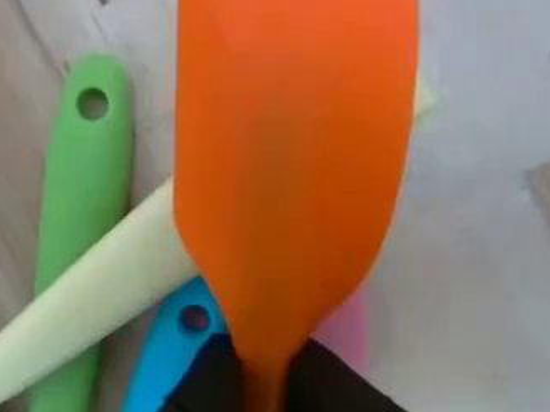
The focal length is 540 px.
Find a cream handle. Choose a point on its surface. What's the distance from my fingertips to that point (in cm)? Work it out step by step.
Where the fingertips would meet: at (261, 351), depth: about 10.9 cm
Cream handle: at (136, 265), depth: about 9.9 cm
Ahead = object depth - fingertip depth = 9.9 - 10.9 = -1.0 cm
Right of the fingertips: about -2.4 cm
Down from the fingertips: about -1.7 cm
Distance = sqrt(ahead^2 + right^2 + down^2) = sqrt((-1.0)^2 + (-2.4)^2 + (-1.7)^2) = 3.1 cm
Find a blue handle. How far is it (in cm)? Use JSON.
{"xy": [188, 324], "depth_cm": 10.5}
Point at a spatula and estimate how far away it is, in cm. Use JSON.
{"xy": [296, 74], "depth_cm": 7.3}
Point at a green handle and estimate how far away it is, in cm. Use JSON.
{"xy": [87, 159], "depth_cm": 11.5}
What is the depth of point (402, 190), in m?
0.12
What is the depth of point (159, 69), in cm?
11.7
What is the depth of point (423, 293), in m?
0.12
